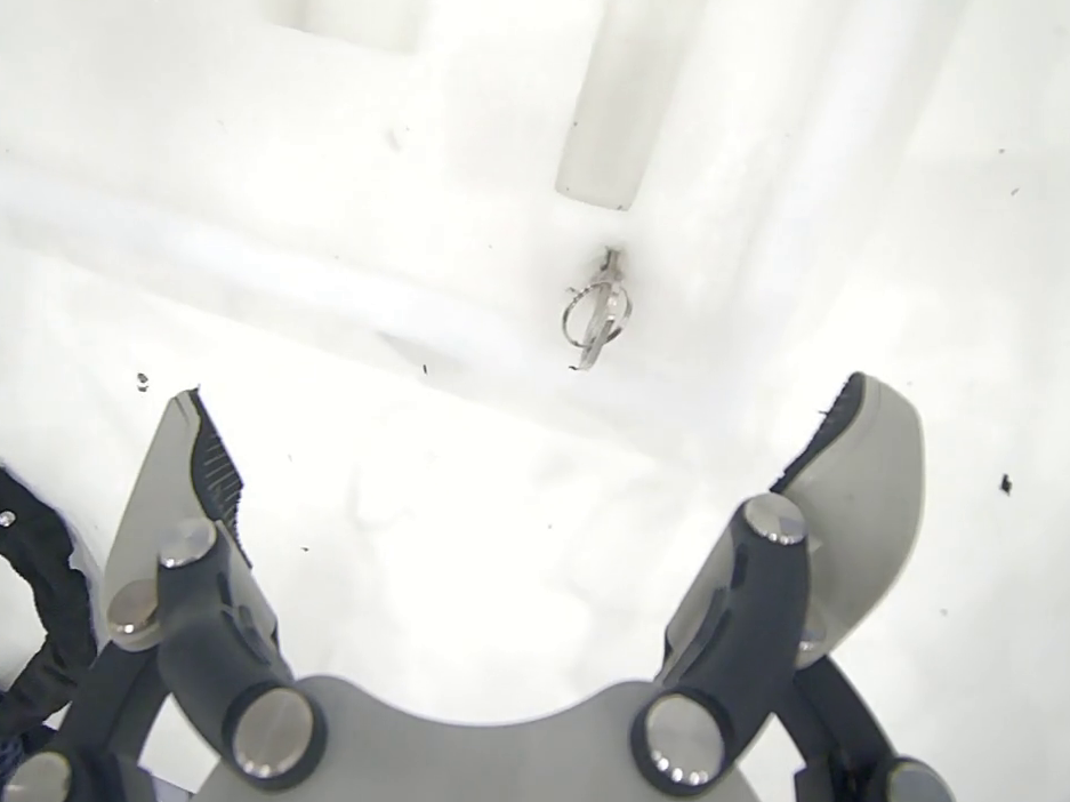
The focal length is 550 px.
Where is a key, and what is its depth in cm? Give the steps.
Pixel: (598, 307)
Edges: (573, 290), (621, 331)
Apparent size = √((621 - 573)² + (331 - 290)²) = 63 px
Real size ≈ 1.9 cm
Distance from the camera = focal length · real size / apparent size = 550 · 1.9 / 63 = 16.6 cm
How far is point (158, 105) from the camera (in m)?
0.169
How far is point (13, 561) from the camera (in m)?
0.263
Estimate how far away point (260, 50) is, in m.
0.159
